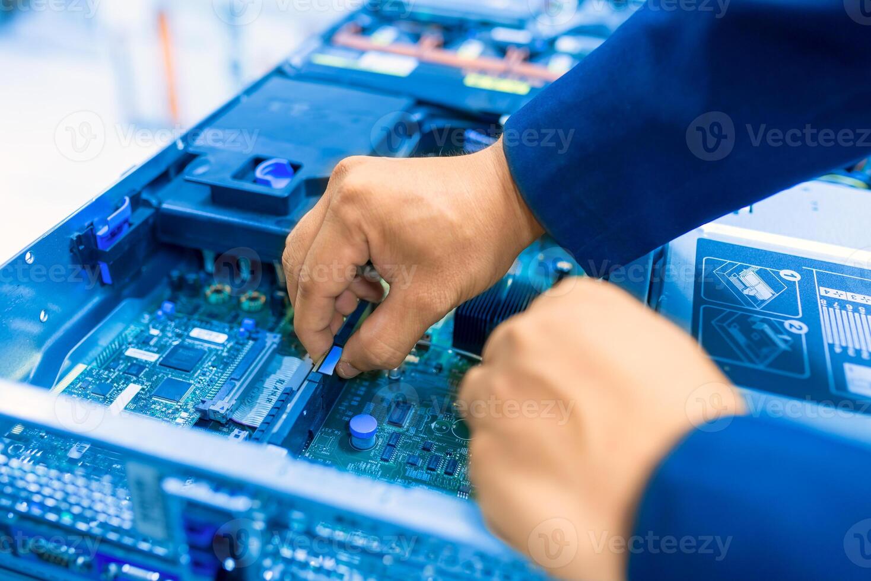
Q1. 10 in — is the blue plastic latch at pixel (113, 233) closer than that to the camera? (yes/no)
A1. No

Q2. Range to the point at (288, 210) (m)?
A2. 0.476 m

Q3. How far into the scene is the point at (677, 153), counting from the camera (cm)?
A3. 40.7 cm

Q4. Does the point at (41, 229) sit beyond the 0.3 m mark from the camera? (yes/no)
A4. Yes

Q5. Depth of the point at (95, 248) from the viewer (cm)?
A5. 45.6 cm

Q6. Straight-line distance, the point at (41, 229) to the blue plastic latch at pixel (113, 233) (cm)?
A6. 3.5 cm

